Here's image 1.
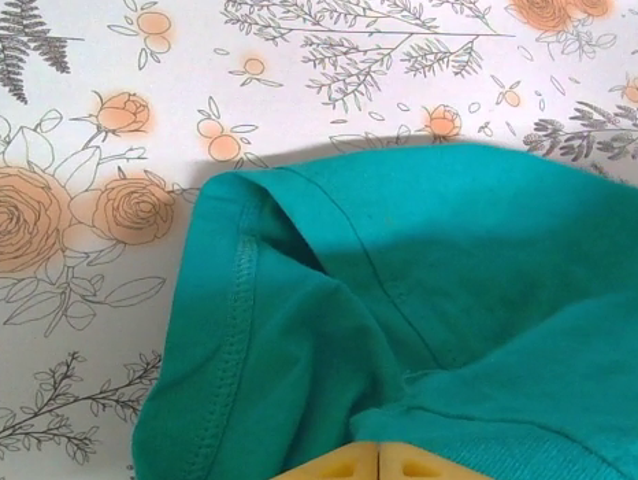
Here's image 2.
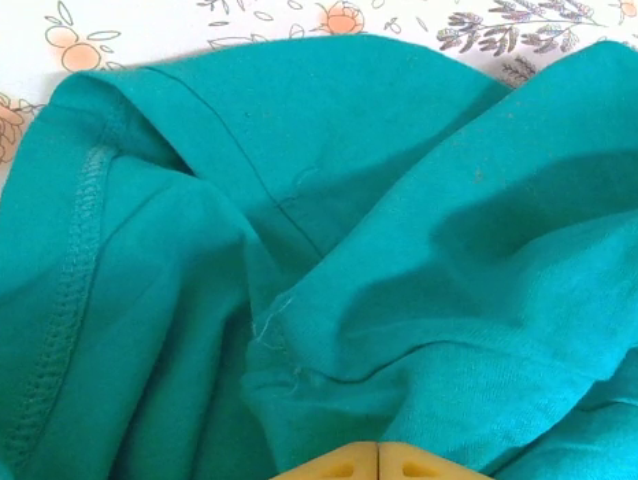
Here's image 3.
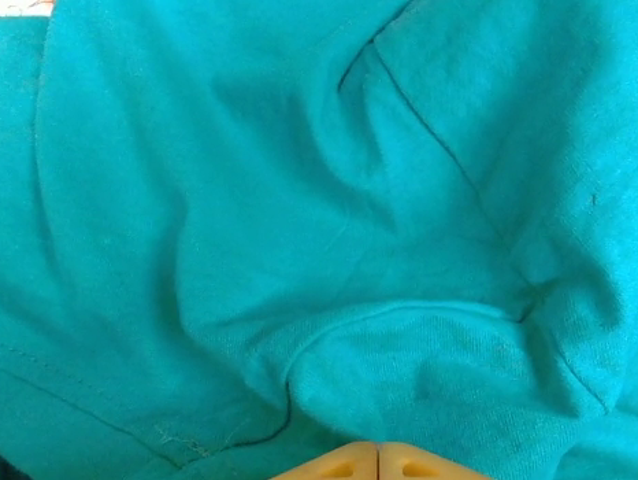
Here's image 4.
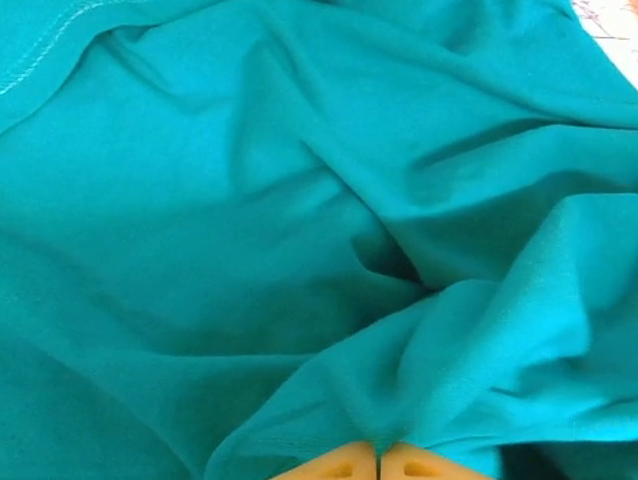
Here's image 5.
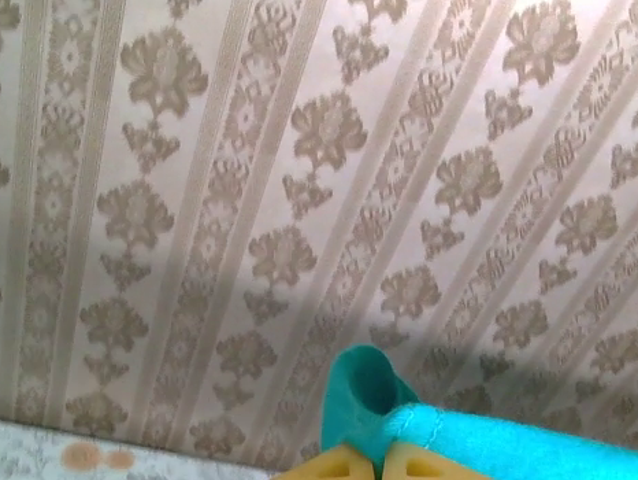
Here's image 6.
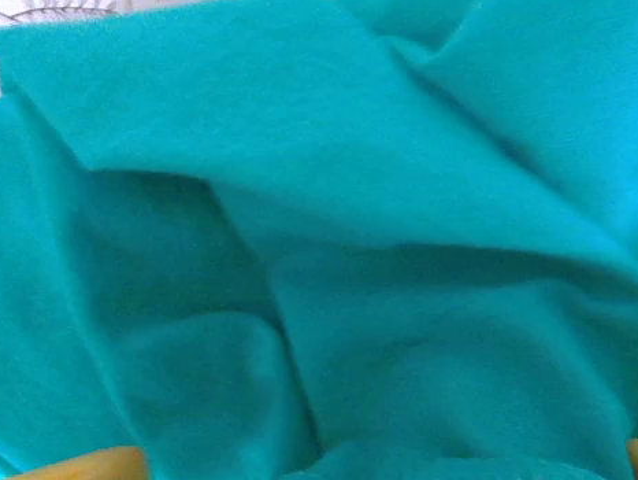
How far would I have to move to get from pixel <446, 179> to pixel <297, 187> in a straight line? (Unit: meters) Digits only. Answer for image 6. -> 0.027
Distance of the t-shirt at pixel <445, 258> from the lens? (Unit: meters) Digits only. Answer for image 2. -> 0.162
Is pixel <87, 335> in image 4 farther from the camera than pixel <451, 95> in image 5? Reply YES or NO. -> NO
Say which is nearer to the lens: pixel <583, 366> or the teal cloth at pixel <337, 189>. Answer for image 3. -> pixel <583, 366>
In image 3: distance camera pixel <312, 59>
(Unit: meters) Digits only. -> 0.165
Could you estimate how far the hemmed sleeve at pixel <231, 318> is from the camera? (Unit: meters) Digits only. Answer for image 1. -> 0.161
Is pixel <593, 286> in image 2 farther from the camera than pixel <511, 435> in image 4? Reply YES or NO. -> YES
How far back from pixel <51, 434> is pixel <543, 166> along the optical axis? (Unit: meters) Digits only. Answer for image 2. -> 0.050
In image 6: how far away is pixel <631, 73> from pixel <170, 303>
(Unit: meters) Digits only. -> 0.099
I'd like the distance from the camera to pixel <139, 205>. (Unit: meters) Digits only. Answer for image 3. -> 0.154
